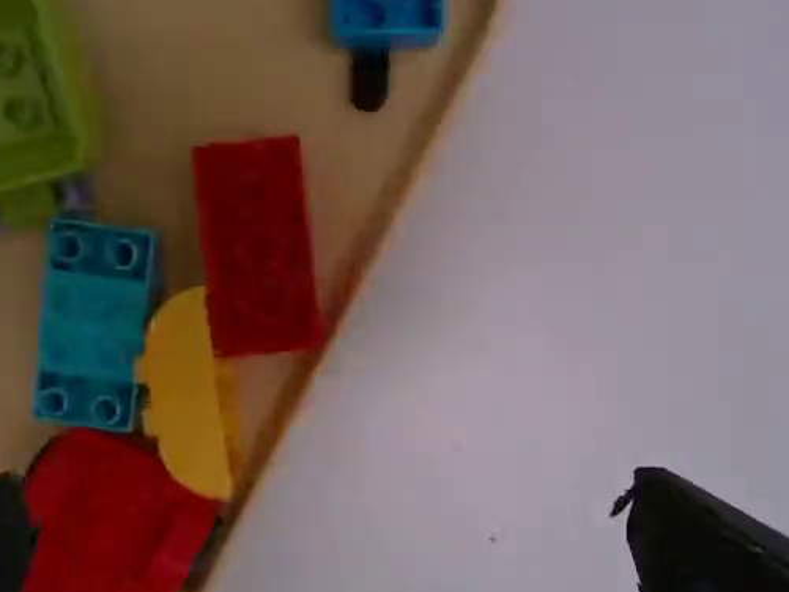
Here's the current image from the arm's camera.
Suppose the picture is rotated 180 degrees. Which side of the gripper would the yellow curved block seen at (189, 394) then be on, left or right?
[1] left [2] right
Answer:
2
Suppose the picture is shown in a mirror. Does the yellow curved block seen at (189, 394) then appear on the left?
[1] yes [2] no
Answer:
2
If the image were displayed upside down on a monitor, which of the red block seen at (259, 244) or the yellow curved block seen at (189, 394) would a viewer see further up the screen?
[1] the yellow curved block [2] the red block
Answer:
1
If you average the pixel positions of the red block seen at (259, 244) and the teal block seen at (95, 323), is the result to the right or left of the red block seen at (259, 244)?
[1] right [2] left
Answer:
2
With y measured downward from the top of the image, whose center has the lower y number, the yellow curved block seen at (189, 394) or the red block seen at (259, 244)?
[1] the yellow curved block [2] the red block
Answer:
2
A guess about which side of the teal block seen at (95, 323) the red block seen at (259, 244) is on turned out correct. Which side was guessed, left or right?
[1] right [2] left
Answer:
1
